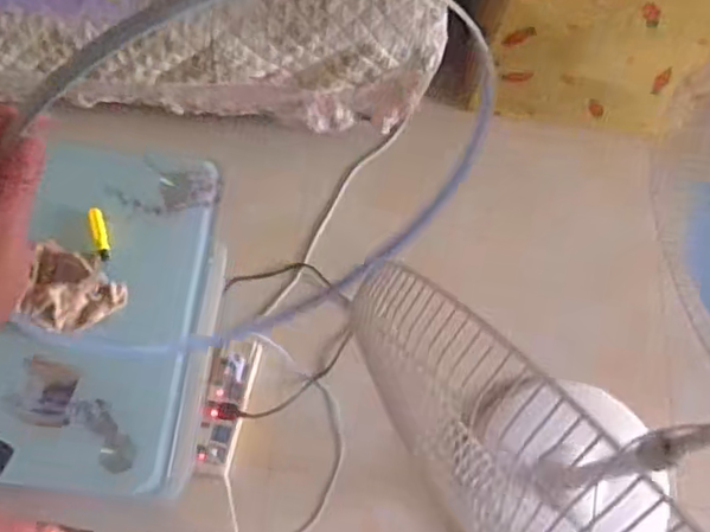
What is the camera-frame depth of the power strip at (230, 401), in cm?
140.6
